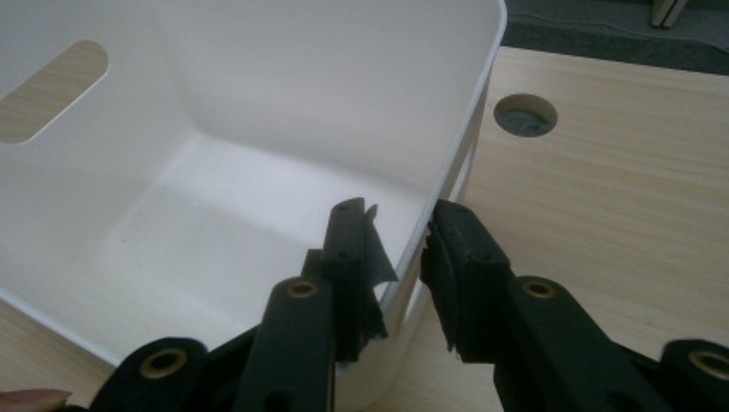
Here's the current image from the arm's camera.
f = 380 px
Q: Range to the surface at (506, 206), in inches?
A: 10.3 inches
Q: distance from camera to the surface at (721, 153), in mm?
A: 265 millimetres
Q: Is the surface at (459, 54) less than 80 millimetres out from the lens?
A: No
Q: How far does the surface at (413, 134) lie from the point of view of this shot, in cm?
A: 24.1 centimetres
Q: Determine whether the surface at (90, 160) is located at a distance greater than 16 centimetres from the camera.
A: Yes
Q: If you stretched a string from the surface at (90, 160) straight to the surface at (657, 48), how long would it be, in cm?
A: 148.4 centimetres
